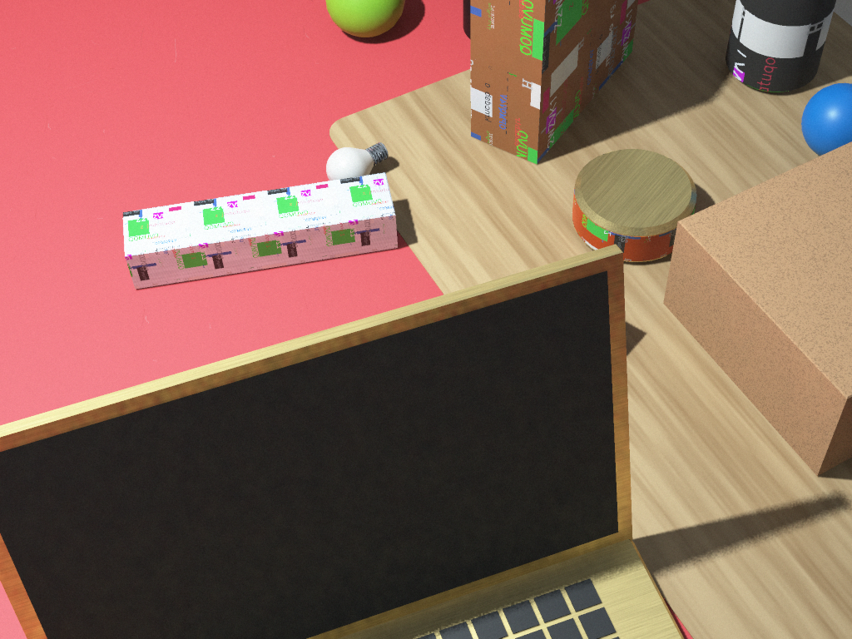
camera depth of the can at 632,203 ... 0.893 m
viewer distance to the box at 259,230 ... 0.886 m
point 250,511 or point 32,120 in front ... point 250,511
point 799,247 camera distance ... 0.799 m
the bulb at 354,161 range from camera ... 0.935 m
